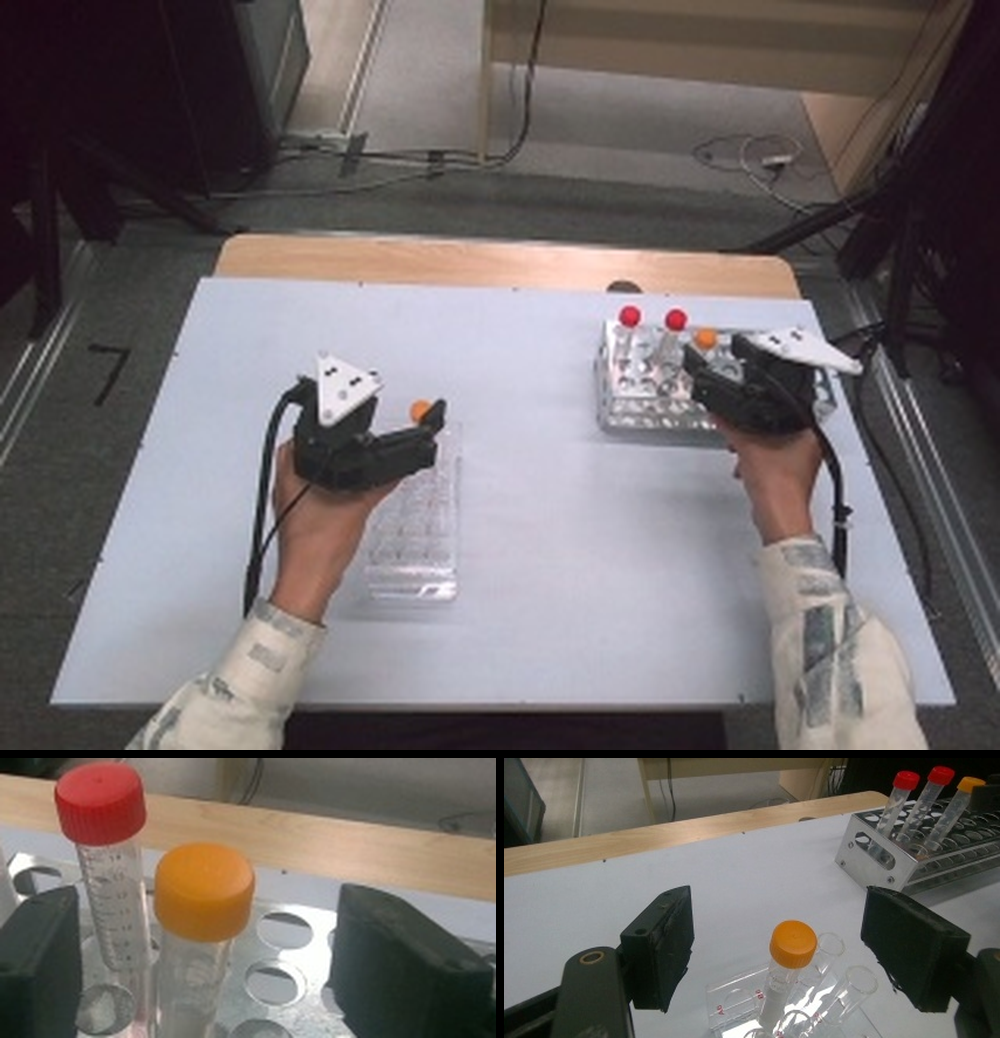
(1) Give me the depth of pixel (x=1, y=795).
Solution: approximately 393 mm
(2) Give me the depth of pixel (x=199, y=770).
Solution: approximately 1882 mm
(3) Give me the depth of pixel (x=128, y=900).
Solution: approximately 131 mm
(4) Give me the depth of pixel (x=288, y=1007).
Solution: approximately 146 mm
